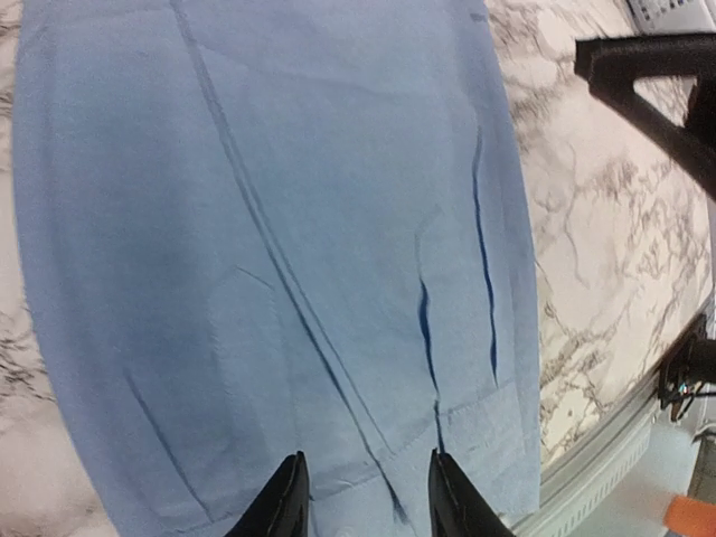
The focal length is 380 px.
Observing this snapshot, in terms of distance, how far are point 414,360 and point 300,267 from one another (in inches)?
2.94

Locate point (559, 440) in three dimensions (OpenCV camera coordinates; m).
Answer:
(0.155, 0.130, 0.253)

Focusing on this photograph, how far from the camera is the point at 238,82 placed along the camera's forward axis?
0.479ft

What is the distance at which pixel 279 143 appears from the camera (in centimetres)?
15.6

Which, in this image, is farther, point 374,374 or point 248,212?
point 374,374

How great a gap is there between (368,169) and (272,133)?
0.048m

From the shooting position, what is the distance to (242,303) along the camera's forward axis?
0.153 meters

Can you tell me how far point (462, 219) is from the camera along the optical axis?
19.8 centimetres

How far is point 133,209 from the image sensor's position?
131 mm

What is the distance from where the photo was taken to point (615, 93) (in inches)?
3.77

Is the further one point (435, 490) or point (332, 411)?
point (332, 411)

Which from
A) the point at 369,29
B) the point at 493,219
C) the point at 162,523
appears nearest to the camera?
the point at 162,523

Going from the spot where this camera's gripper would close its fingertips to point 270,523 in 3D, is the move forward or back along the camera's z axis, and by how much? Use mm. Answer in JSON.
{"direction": "back", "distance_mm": 32}

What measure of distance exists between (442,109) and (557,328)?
16.8cm

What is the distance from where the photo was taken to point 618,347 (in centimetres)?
28.4

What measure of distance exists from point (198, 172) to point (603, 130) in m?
0.313

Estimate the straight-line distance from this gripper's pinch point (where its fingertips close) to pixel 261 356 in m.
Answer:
0.081

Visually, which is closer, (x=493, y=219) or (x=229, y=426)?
(x=229, y=426)

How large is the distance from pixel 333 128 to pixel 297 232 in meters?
0.052

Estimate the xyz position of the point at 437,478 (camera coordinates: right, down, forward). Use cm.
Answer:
(1.8, 4.9, 8.1)

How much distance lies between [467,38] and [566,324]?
0.677 feet

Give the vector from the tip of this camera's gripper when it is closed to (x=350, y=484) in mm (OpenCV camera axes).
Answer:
(-8, 54, 81)

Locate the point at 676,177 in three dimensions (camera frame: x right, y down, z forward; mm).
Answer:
(391, -124, 351)

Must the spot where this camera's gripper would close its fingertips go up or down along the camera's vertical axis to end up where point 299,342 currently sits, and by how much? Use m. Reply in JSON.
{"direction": "up", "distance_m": 0.024}

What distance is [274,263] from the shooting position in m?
0.158

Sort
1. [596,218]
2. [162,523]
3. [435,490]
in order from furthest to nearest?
1. [596,218]
2. [162,523]
3. [435,490]

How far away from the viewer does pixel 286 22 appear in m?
0.151
